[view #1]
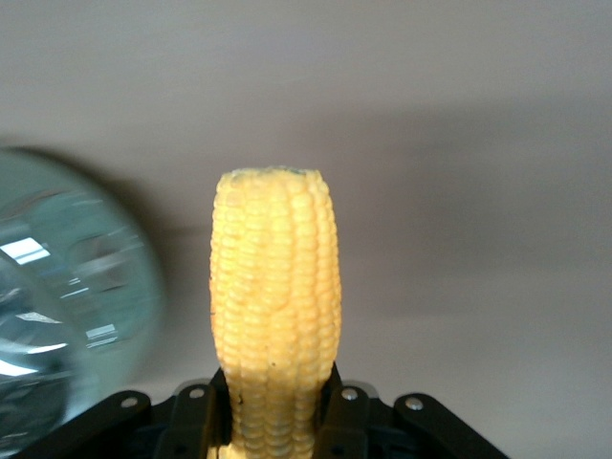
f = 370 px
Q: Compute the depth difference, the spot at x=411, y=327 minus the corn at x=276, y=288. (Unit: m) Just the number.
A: 0.270
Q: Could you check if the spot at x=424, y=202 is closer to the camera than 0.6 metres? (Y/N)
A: Y
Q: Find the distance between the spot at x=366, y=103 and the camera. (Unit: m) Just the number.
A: 0.296
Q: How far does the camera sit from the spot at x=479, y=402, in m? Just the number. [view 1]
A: 0.423
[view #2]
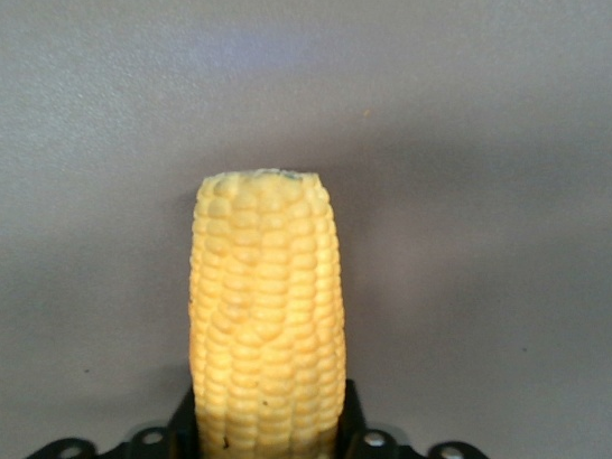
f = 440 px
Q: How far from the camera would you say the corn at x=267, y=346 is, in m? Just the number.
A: 0.114
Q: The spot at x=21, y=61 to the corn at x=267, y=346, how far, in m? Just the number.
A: 0.115
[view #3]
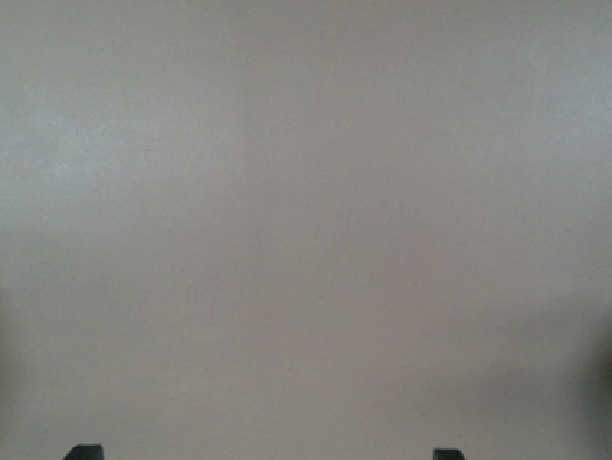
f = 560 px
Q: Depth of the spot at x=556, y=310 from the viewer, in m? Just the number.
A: 0.552
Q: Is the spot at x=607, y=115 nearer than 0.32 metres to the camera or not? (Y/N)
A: N
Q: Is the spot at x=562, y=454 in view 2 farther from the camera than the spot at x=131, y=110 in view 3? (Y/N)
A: N
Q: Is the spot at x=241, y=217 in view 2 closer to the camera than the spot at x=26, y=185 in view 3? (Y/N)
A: Y
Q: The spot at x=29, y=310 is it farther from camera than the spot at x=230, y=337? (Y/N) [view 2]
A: Y
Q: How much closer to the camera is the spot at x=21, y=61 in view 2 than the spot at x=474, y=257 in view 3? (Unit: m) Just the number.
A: 0.418
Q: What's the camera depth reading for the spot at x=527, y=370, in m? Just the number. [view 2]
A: 0.164
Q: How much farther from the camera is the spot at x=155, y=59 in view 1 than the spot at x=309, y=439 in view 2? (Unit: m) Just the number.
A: 0.166
